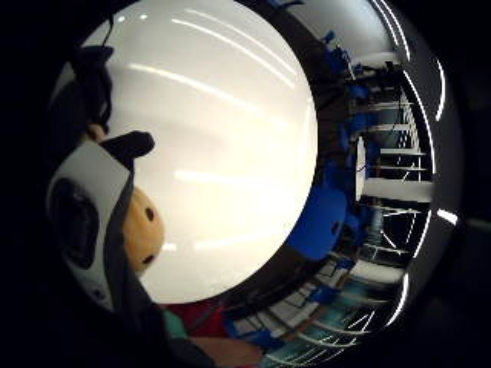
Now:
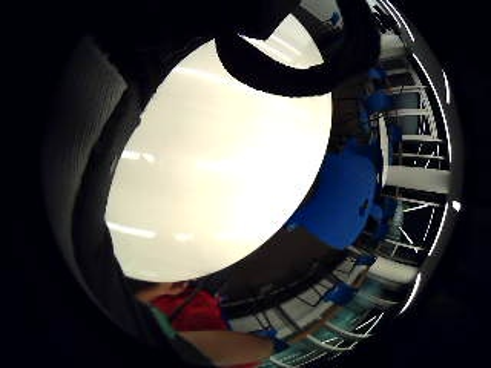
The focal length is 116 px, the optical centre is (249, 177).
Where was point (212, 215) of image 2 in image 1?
[238, 259]
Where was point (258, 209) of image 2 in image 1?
[262, 250]
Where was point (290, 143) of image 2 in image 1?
[283, 208]
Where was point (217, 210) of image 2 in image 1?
[240, 256]
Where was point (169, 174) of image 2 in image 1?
[215, 245]
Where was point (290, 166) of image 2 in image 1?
[282, 221]
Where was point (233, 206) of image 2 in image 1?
[249, 252]
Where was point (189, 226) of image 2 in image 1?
[225, 268]
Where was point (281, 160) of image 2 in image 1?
[277, 220]
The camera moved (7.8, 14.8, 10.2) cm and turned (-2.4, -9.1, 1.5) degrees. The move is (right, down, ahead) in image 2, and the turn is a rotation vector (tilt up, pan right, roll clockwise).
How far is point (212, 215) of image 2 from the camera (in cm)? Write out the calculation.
Same point in image 1: (238, 259)
Lens distortion: too large to triangulate
Depth ≈ 17.4 cm
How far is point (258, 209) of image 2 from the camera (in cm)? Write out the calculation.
Same point in image 1: (262, 250)
Lens distortion: too large to triangulate
Depth ≈ 21.4 cm
